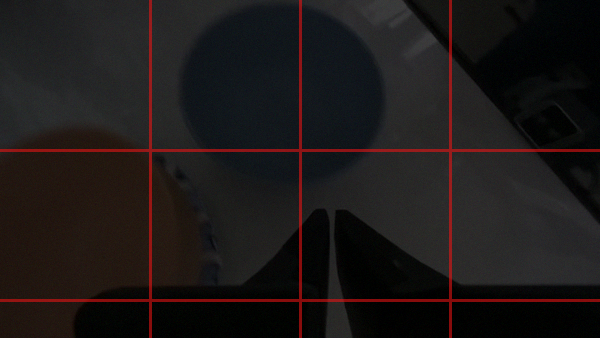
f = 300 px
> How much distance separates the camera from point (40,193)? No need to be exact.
17 centimetres.
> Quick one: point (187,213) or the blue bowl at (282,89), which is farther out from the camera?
The blue bowl at (282,89).
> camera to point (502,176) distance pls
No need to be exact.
31 centimetres.
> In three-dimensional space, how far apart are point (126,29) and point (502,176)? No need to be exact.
40 centimetres.
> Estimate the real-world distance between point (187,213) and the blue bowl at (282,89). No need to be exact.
16 centimetres.
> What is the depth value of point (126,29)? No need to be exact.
30 centimetres.
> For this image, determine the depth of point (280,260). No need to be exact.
7 centimetres.
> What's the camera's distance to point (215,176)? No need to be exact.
26 centimetres.
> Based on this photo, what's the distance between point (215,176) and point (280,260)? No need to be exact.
21 centimetres.
